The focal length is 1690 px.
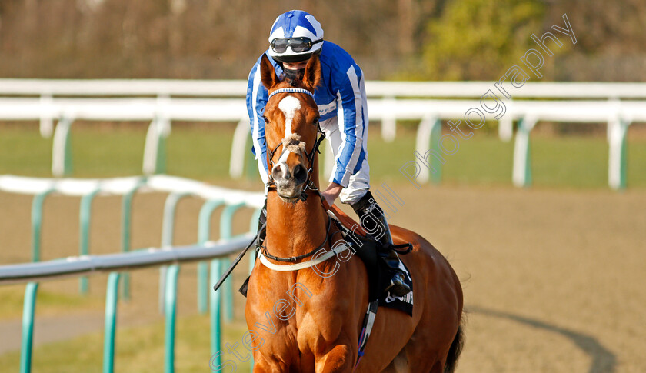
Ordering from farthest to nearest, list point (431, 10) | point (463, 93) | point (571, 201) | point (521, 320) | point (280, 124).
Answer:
1. point (431, 10)
2. point (463, 93)
3. point (571, 201)
4. point (521, 320)
5. point (280, 124)

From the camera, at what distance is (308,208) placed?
21.9ft

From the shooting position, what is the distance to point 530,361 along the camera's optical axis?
12133 millimetres

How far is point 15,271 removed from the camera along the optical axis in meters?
7.62

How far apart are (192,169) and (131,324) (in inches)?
560

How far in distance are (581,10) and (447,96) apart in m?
31.0

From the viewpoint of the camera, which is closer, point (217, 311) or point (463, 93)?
point (217, 311)

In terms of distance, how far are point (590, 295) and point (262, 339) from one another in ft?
29.7

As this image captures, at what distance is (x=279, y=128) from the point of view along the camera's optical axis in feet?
20.8

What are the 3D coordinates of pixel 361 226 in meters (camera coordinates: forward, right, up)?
(7.82, 0.18, -0.18)

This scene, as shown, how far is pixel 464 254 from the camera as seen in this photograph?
18.2 metres

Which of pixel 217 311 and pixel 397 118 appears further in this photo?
pixel 397 118

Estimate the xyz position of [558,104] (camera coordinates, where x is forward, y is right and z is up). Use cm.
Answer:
(2798, 390, 135)

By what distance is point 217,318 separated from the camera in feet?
33.3

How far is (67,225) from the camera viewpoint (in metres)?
21.6

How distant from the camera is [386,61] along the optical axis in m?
46.1

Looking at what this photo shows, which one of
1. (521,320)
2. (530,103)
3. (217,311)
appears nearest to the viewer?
(217,311)

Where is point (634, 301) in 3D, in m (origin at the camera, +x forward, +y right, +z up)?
(15.02, 2.77, -1.02)

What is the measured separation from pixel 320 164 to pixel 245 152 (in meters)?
1.34

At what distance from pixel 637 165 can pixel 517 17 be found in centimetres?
1986

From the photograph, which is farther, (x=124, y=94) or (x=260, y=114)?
(x=124, y=94)

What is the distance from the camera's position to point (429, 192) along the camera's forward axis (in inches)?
992

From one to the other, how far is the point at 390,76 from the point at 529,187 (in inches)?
800
